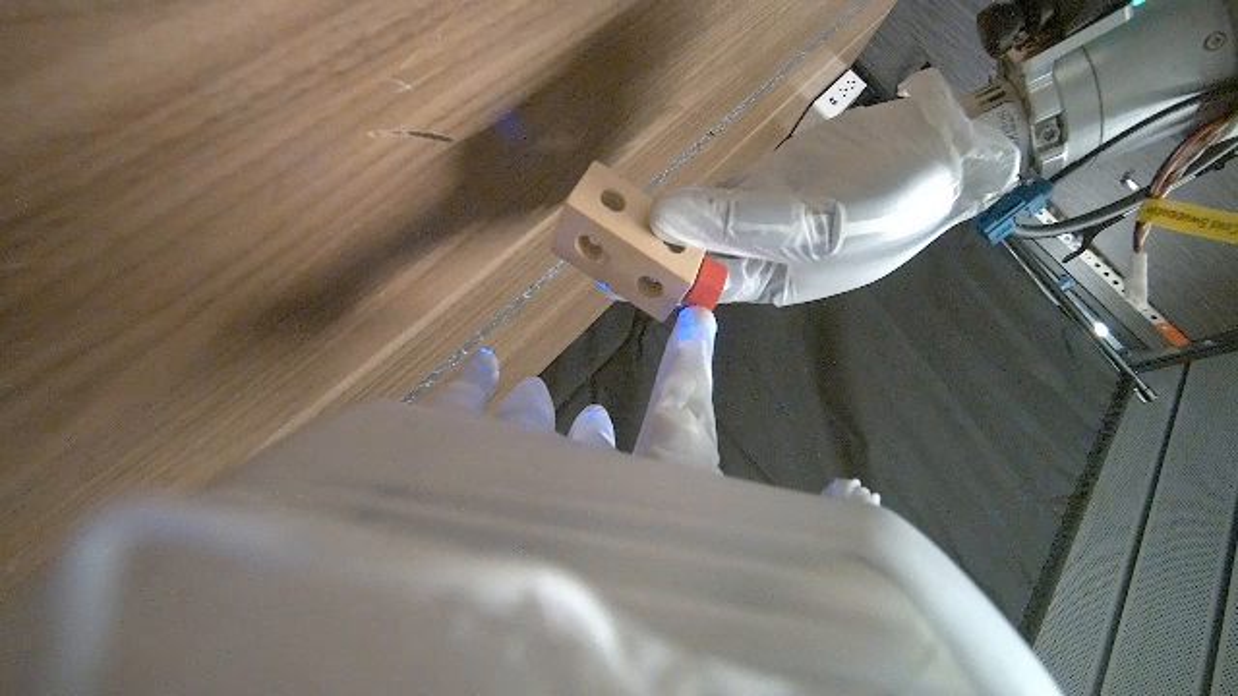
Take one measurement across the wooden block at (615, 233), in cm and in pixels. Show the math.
Real size: about 5.9 cm
Edges: (567, 199), (689, 286)
Apparent size = sqrt((689 - 567)^2 + (286 - 199)^2) = 150 px
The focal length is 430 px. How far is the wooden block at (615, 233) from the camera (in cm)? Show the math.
Depth = focal length * real size / apparent size = 430 * 5.9 / 150 = 16.9 cm
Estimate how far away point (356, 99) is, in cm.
13.7
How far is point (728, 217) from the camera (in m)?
0.169
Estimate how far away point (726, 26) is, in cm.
29.8
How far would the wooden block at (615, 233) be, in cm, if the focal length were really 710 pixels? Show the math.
Depth = focal length * real size / apparent size = 710 * 5.9 / 150 = 27.9 cm
